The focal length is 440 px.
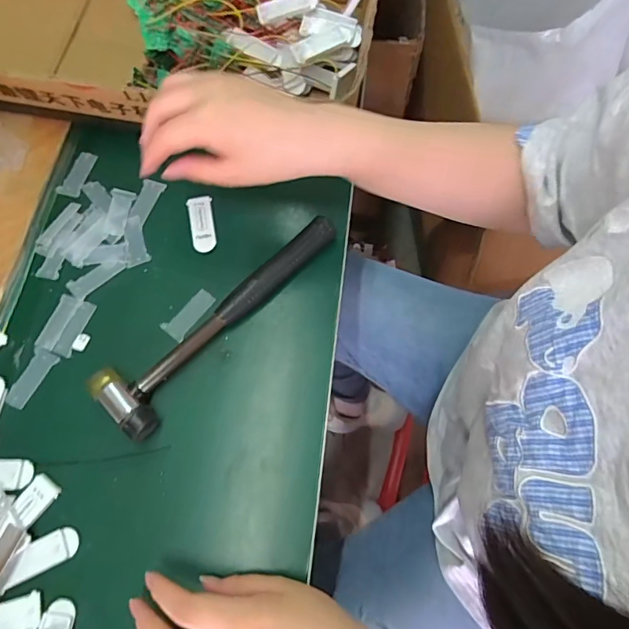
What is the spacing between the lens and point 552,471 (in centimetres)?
24.8

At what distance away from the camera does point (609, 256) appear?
0.801ft

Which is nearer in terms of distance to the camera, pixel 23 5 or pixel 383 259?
pixel 23 5

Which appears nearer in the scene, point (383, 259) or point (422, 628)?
point (422, 628)

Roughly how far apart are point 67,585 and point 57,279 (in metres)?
0.236

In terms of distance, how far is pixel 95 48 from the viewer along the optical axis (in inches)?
18.39

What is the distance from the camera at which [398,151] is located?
0.325 metres

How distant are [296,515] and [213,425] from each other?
91 millimetres

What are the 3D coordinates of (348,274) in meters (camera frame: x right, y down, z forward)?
(0.044, -0.052, 0.575)

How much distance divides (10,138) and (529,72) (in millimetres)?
745

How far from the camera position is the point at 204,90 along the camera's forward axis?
28.2 cm

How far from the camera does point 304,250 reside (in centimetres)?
38.4

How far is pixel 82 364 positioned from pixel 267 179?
21.3cm

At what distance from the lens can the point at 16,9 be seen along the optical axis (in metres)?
0.531

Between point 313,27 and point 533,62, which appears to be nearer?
point 313,27

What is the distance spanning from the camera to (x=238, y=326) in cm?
37.5

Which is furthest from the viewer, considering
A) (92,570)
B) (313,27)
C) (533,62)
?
(533,62)

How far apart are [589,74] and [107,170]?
29.92 inches

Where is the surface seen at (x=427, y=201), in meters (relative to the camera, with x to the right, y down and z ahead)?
(0.093, -0.093, 0.364)

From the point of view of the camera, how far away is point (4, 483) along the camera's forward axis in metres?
0.324

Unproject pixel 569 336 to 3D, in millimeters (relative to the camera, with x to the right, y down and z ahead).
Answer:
(142, 12, 246)

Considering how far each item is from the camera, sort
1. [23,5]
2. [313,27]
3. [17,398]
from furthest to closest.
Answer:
[23,5]
[313,27]
[17,398]

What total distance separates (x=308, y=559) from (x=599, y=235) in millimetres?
284
